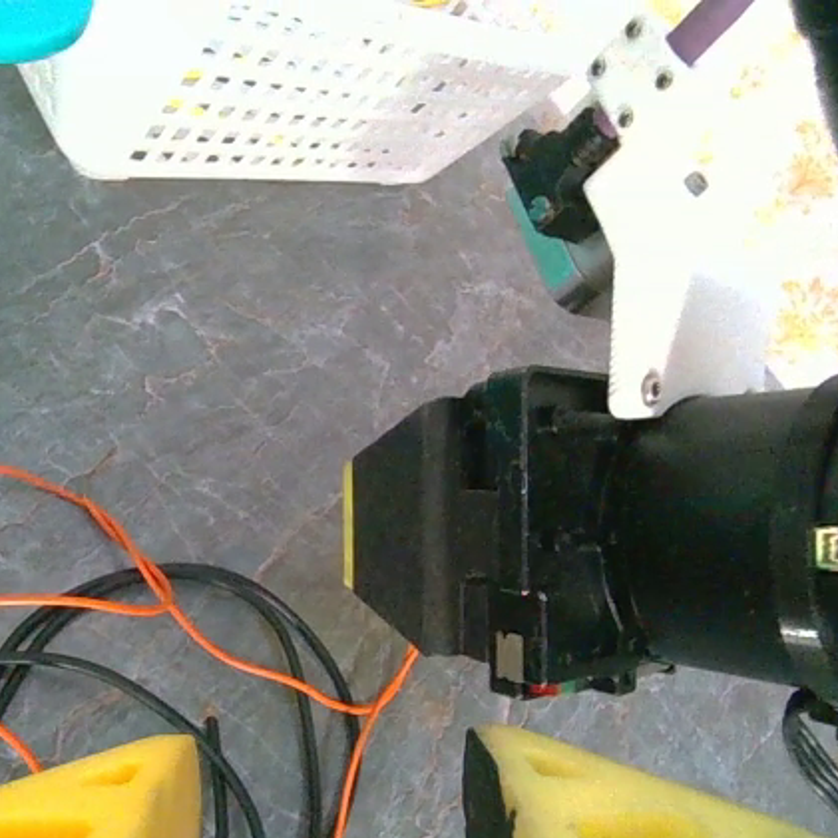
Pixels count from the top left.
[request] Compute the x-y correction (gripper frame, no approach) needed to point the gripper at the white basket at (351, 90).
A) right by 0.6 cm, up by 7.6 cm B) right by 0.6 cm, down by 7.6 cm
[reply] A)
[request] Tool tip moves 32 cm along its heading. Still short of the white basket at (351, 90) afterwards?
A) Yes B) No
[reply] B)
